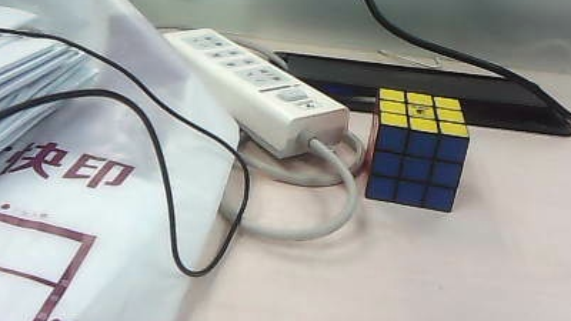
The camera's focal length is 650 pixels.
What's the camera's distance to the coloured puzzle cube? Use a full sentence.
=> The depth of the coloured puzzle cube is 16.3 inches.
how wide the coloured puzzle cube is? Use a full sentence.
=> Width-wise, the coloured puzzle cube comes in at 2.3 inches.
Please tell me the depth of the white power strip as seen from the camera. Use a full sentence.
=> In camera coordinates, the white power strip has a depth of 17.6 inches.
Could you work out the distance between the coloured puzzle cube @ (424, 137) and the white power strip @ (284, 113)? Use a full sentence.
=> The segment joining the coloured puzzle cube @ (424, 137) and the white power strip @ (284, 113) has a length of 3.7 inches.
